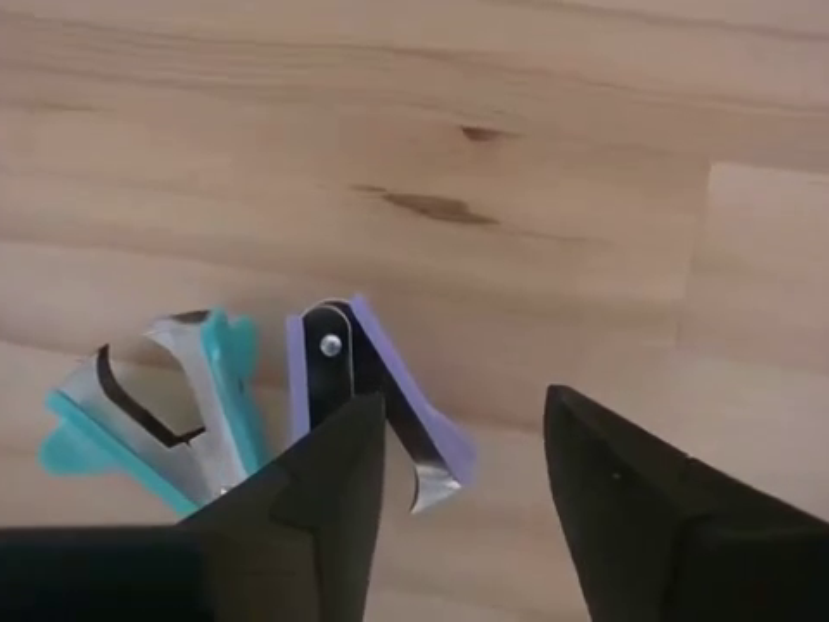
If the robot exchanged the positions of the purple staple remover at pixel column 346, row 363 and the teal staple remover at pixel column 189, row 465, would the purple staple remover at pixel column 346, row 363 appear on the right or left of the teal staple remover at pixel column 189, row 465?
[A] right
[B] left
Answer:
B
After turning the picture upside down, would the teal staple remover at pixel column 189, row 465 end up nearer the bottom edge than the purple staple remover at pixel column 346, row 363?
[A] yes
[B] no
Answer:
B
Quick one, camera's view: which side of the teal staple remover at pixel column 189, row 465 is farther from the gripper, right or left?
[A] right
[B] left
Answer:
B
